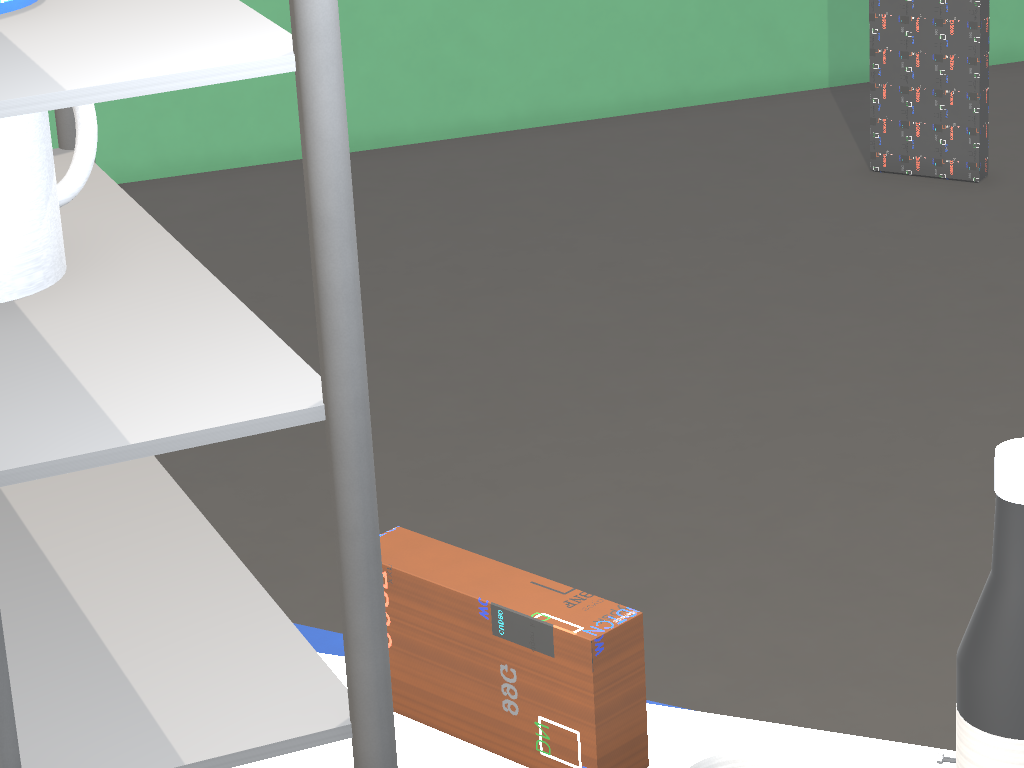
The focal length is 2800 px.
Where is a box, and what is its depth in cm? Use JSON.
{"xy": [512, 658], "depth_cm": 135.9}
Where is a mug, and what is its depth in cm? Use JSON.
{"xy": [37, 199], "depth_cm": 120.7}
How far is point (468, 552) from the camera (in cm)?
141.3
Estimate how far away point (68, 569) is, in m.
1.278
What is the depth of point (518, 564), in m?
3.123
